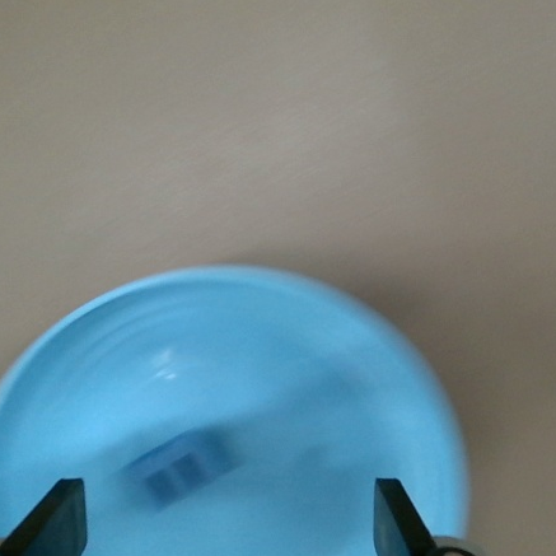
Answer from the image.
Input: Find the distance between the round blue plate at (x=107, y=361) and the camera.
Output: 20.4 cm
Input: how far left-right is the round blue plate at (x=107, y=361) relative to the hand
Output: Left: 5.4 cm
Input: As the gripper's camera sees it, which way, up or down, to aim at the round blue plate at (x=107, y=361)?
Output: Up
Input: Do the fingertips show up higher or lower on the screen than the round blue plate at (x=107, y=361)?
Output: Lower
